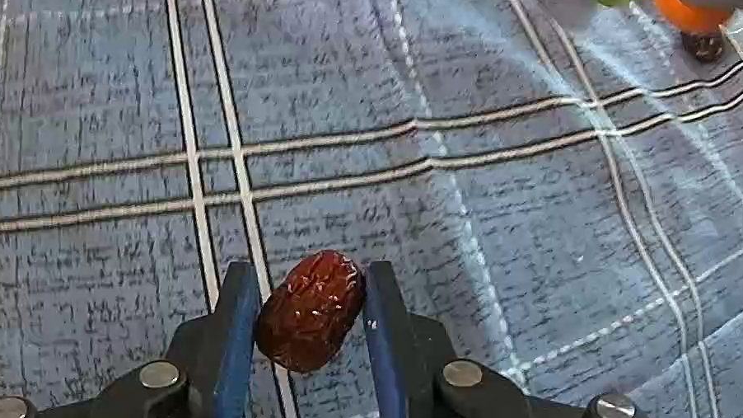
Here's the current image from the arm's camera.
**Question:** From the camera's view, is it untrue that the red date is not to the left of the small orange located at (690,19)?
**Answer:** Yes

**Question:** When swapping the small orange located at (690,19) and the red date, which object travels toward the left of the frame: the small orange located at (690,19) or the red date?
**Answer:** The small orange

